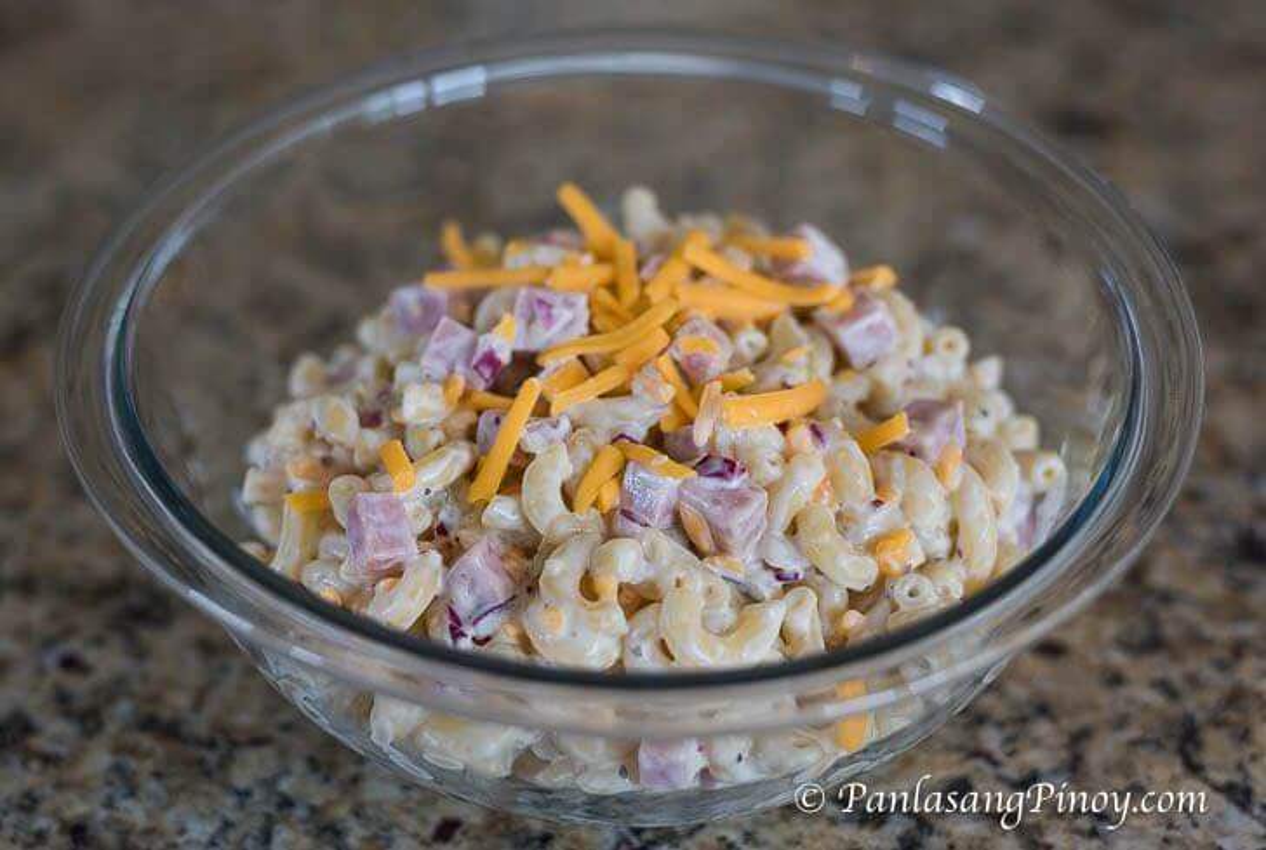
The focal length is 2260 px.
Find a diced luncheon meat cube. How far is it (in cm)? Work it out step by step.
Location: (479, 591)
Opposite edges: (468, 638), (491, 537)
Size in pixels = sqrt((491 - 468)^2 + (638 - 537)^2) = 104 px
Actual size: about 1.8 cm
Distance from the camera = focal length * actual size / size in pixels = 2260 * 1.8 / 104 = 39.1 cm
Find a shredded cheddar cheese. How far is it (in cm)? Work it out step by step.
Location: (757, 280)
Opposite edges: (682, 256), (830, 299)
Size in pixels = sqrt((830 - 682)^2 + (299 - 256)^2) = 154 px
Actual size: about 3.0 cm
Distance from the camera = focal length * actual size / size in pixels = 2260 * 3.0 / 154 = 44.0 cm
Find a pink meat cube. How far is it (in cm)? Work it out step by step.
Location: (729, 510)
Opposite edges: (694, 477), (759, 541)
Size in pixels = sqrt((759 - 694)^2 + (541 - 477)^2) = 91 px
Actual size: about 1.6 cm
Distance from the camera = focal length * actual size / size in pixels = 2260 * 1.6 / 91 = 39.7 cm
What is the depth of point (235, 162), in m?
0.48
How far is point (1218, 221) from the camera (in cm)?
57.9
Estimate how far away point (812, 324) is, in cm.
44.8
